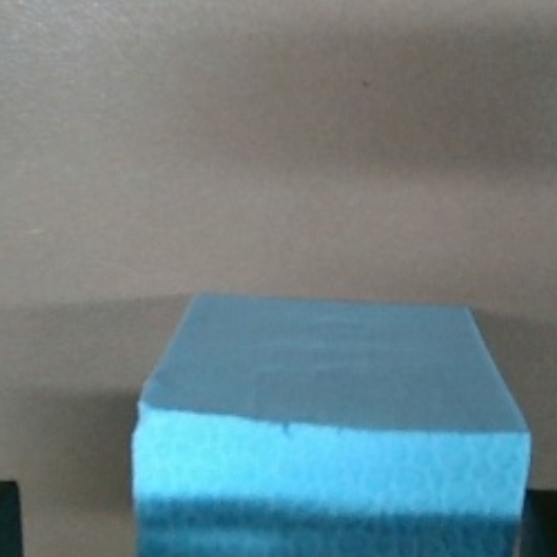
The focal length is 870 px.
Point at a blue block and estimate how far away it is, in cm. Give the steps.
Pixel: (335, 448)
Endpoints: (140, 517), (516, 523)
Apparent size = sqrt((516 - 140)**2 + (523 - 517)**2) = 376 px
Real size ~ 5.6 cm
Depth = focal length * real size / apparent size = 870 * 5.6 / 376 = 13.0 cm
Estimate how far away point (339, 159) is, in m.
0.177
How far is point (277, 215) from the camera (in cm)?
17.9
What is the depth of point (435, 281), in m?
0.183
